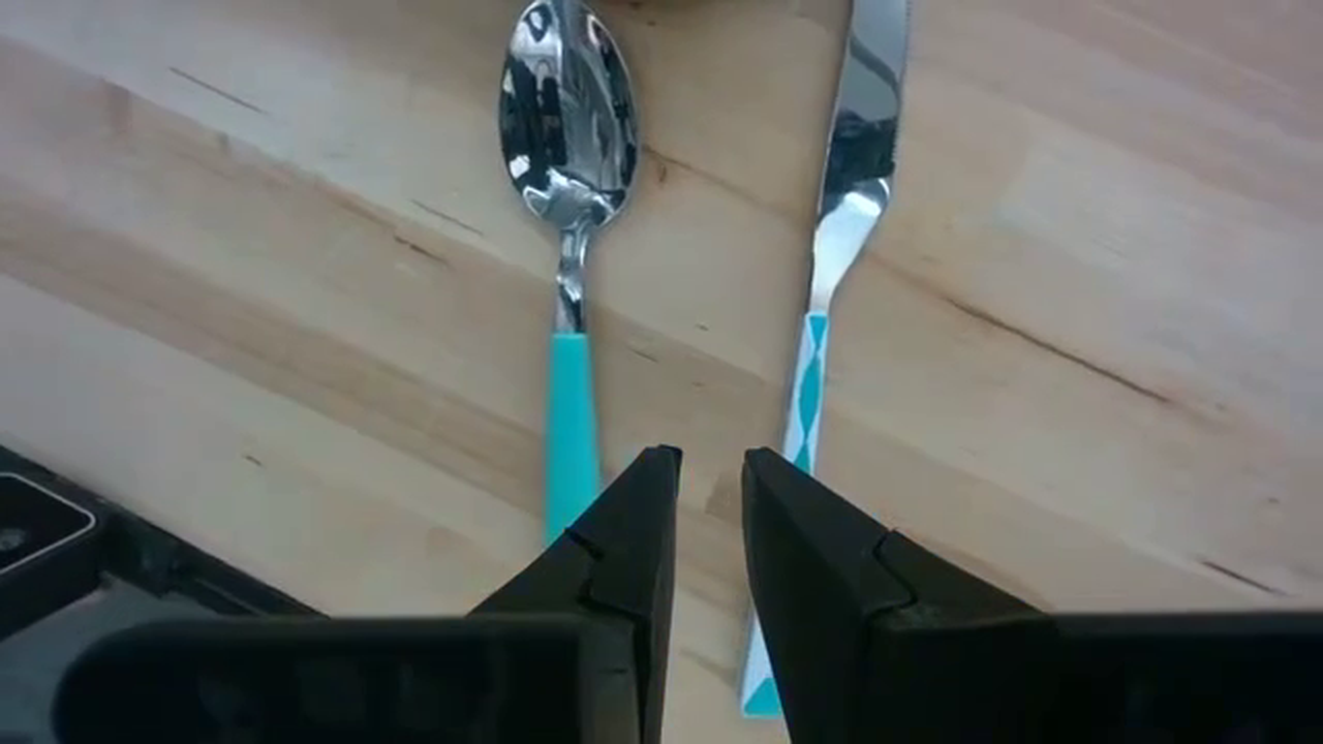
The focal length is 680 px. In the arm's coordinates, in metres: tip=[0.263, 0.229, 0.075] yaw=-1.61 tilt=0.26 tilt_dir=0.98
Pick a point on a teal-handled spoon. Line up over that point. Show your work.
Teal-handled spoon: at (563, 187)
Where the gripper would land: (760, 372)
Offset right in the image: about -0.052 m
Offset up in the image: about 0.049 m
Image right, in the arm's axes = (cos(yaw), sin(yaw)) = (cos(-1.61), sin(-1.61)) = (-0.039, -0.999)
Image up, in the arm's axes = (-sin(yaw), cos(yaw)) = (0.999, -0.039)
Move = offset right * image right + offset up * image up = -0.052 * (-0.039, -0.999) + 0.049 * (0.999, -0.039) = (0.051, 0.050) m
New position = tip + move = (0.263, 0.229) + (0.051, 0.050) = (0.314, 0.279) m
Distance to move = sqrt(0.051^2 + 0.050^2) = 0.071 m
Already lined up (within 0.02 m)? 0.071 >= 0.02, so no
